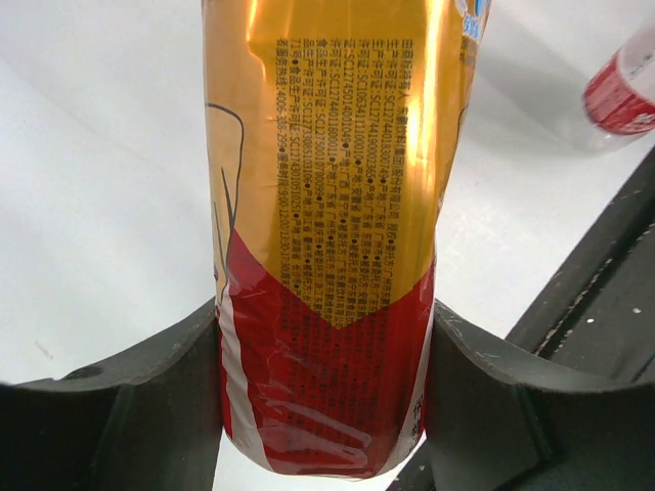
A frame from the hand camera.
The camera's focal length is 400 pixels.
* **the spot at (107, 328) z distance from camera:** 36.3cm
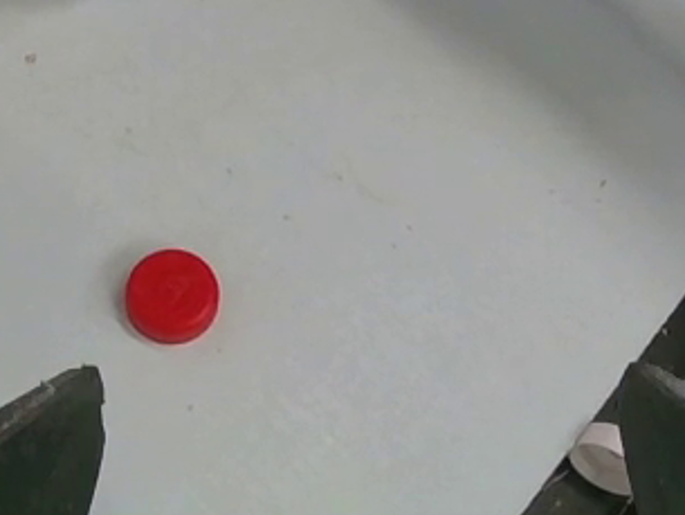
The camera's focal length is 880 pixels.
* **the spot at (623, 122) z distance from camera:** 38.4cm
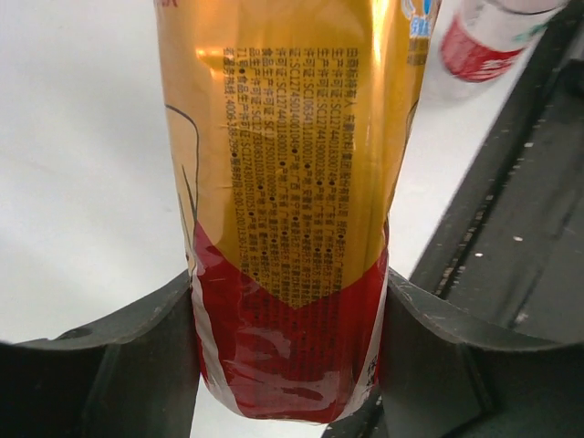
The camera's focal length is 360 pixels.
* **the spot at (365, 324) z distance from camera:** 10.0cm
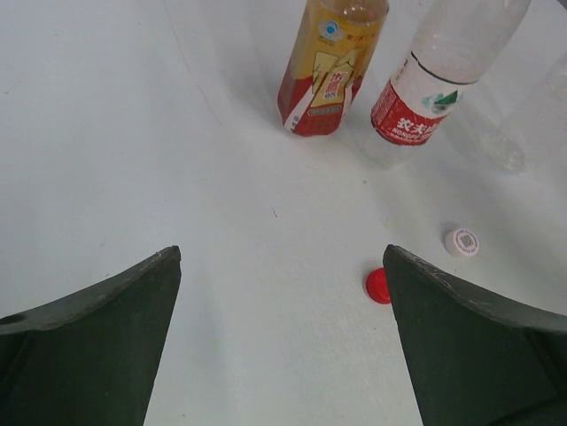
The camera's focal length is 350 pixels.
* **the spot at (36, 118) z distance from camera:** 32.5cm
